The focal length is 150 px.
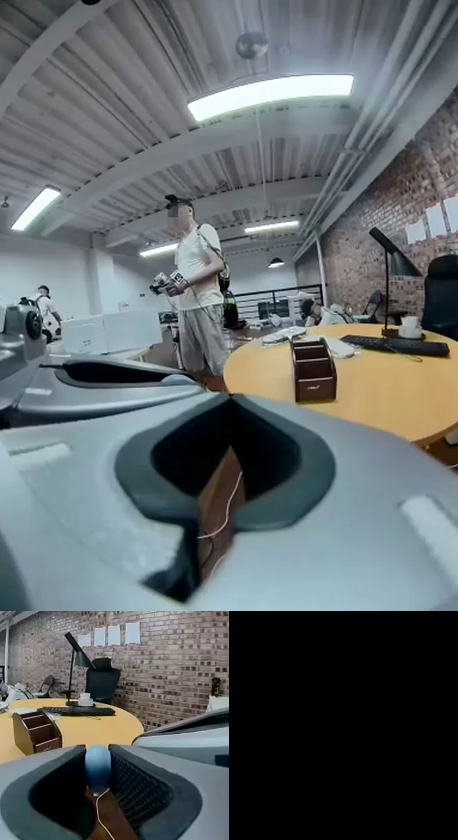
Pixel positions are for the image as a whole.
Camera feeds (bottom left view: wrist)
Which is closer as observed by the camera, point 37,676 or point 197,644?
point 197,644

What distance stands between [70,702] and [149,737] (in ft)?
3.364

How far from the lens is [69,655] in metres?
2.486

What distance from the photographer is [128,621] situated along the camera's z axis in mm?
1739

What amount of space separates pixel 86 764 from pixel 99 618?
249.9cm

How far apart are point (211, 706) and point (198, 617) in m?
1.071

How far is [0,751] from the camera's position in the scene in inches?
17.36

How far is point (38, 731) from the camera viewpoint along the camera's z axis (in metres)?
0.453

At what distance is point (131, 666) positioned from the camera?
6.398 feet

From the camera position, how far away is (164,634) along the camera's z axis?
5.213 feet

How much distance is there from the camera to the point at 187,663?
1582 mm

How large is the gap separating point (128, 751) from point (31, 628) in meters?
4.341

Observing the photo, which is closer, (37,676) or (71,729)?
(71,729)

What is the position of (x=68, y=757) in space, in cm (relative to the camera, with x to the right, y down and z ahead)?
(-3.0, 2.3, 10.3)

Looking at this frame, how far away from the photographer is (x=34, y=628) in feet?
9.476

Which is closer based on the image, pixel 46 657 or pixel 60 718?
pixel 60 718

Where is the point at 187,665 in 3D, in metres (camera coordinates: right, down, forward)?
(0.886, -0.647, 1.597)

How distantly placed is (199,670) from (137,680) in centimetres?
80.4

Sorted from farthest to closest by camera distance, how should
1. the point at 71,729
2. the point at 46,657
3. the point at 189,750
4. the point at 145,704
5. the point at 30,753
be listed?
the point at 46,657, the point at 145,704, the point at 71,729, the point at 30,753, the point at 189,750

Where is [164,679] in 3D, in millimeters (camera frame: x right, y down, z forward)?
(634, -542, 1791)

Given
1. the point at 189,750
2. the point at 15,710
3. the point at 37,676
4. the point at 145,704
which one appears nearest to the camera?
the point at 189,750

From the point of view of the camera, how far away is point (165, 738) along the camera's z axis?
10.1 cm

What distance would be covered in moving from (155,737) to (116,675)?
1.747 meters
